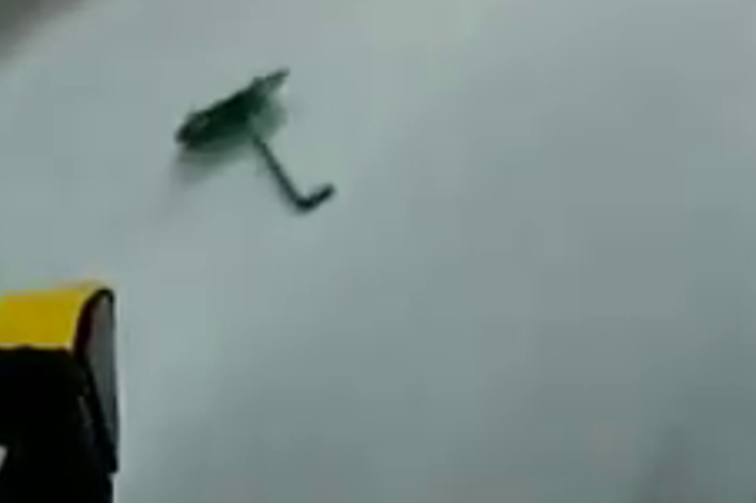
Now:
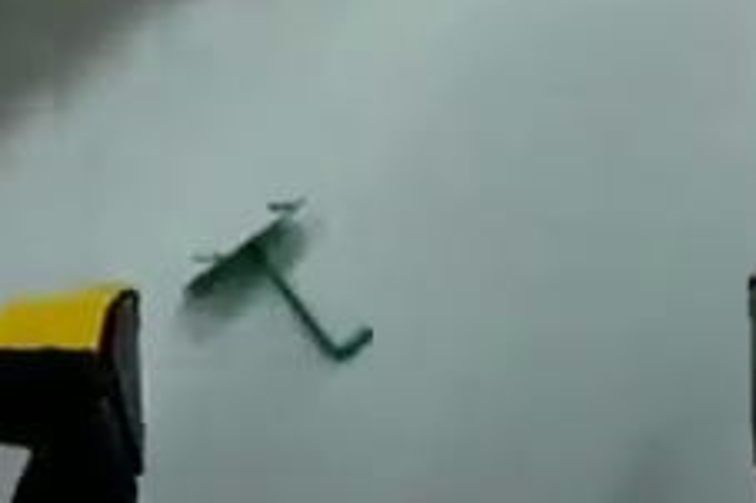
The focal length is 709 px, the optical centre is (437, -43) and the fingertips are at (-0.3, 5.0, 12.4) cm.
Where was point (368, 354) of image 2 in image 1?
[334, 212]
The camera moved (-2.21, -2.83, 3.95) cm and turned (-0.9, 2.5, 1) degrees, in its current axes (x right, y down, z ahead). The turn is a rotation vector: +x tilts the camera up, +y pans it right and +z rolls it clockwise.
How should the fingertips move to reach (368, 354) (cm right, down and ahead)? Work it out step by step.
Match in image 1: (334, 212)
Lens distortion: too large to triangulate
Depth ≈ 16.8 cm
Right of the camera ≈ -1.9 cm
Down from the camera ≈ 10.6 cm
From the fingertips = (right, down, depth) - fingertips = (-1.9, 10.6, 16.8) - (-0.3, 5.0, 12.4) = (-1.6, 5.6, 4.4) cm
Would the fingertips close on that exact spot? no
